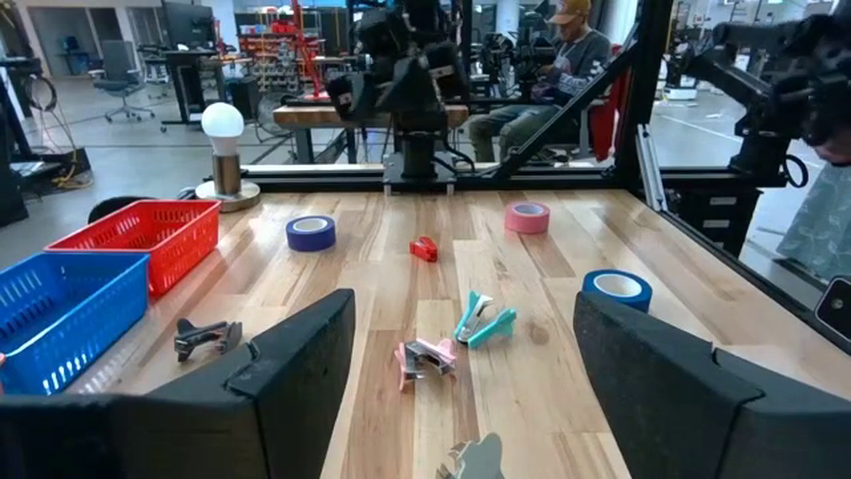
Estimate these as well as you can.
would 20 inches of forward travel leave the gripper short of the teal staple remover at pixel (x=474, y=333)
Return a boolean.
false
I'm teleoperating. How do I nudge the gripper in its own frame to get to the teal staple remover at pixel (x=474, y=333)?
right 2.9 centimetres; down 15.0 centimetres; forward 23.7 centimetres
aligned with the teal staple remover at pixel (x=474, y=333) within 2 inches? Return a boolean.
false
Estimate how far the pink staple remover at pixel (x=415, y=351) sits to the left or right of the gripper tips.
left 2.1 centimetres
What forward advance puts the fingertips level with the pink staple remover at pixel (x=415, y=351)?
20.1 centimetres
